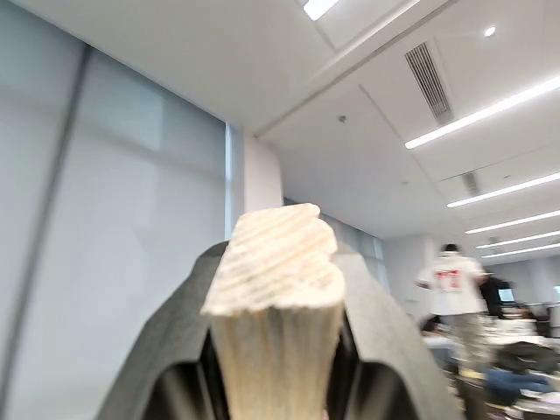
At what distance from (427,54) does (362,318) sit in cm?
224.2

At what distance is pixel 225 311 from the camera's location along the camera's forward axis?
2.29 inches

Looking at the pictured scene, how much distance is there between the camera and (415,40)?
1.63 metres

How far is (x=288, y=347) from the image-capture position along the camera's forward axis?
2.38 inches

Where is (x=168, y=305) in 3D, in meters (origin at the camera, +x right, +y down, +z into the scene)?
(-0.028, 0.020, 0.066)

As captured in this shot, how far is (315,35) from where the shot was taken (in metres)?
1.52

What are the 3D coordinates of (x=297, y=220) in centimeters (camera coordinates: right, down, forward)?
(0.5, -0.1, 7.8)

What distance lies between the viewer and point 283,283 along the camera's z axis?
62 mm

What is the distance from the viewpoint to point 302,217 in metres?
0.08

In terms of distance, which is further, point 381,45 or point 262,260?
point 381,45

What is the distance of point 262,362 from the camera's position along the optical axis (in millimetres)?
62

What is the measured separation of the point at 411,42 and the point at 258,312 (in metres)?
2.11

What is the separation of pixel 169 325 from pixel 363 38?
6.409 ft

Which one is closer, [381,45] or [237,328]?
[237,328]

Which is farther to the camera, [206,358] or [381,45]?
[381,45]

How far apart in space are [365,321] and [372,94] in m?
2.26

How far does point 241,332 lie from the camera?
59 millimetres

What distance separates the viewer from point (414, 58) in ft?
5.76

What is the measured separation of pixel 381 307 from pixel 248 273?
33 mm

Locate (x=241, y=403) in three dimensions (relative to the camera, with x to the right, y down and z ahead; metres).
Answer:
(-0.009, 0.044, 0.066)
